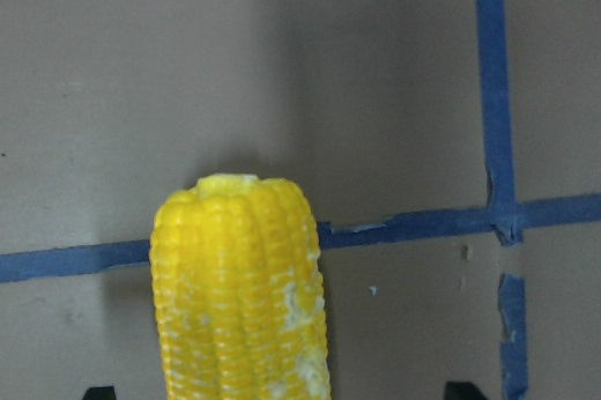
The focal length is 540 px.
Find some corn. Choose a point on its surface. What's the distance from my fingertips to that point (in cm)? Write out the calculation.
Where the fingertips would meet: at (275, 397), depth: about 16.0 cm
Corn: at (237, 284), depth: about 14.4 cm
Ahead = object depth - fingertip depth = 14.4 - 16.0 = -1.6 cm
Right of the fingertips: about -1.2 cm
Down from the fingertips: about -3.6 cm
Straight-line distance = sqrt(ahead^2 + right^2 + down^2) = sqrt((-1.6)^2 + (-1.2)^2 + (-3.6)^2) = 4.1 cm
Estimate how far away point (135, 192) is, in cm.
18.7
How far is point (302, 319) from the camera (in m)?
0.151
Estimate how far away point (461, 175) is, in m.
0.190
